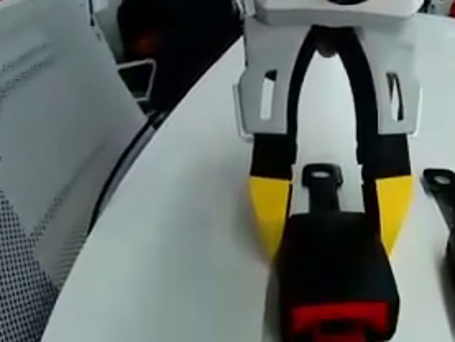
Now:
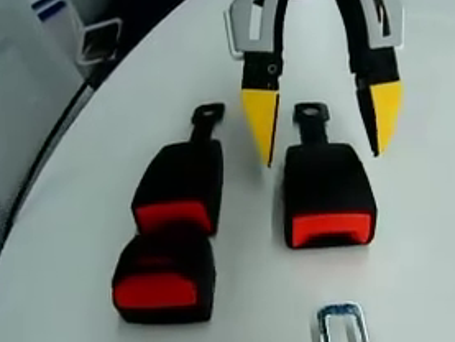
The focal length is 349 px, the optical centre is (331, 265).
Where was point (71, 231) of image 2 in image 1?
[161, 316]
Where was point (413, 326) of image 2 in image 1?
out of view
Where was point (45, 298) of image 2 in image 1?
out of view
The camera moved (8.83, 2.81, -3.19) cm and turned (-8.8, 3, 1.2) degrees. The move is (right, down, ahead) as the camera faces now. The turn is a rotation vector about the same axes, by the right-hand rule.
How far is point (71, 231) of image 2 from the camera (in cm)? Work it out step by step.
Match in image 1: (161, 316)
Lens distortion: too large to triangulate
Depth by eye ≈ 20.0 cm
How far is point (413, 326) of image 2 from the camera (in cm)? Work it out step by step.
Match in image 1: out of view, so can't triangulate
Depth by eye ≈ 18.3 cm
